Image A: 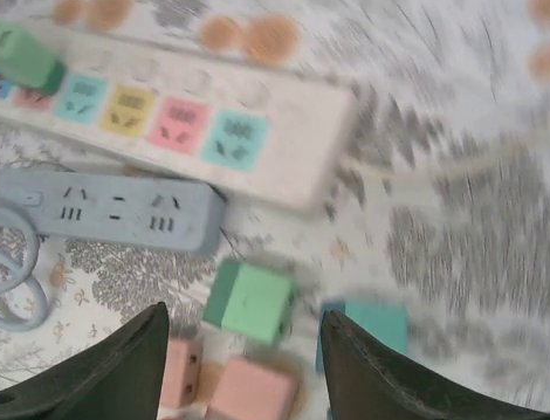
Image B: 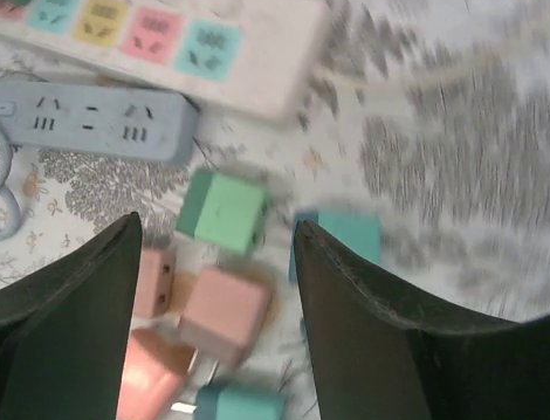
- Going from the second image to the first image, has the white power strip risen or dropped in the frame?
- dropped
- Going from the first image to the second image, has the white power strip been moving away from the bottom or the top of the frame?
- the bottom
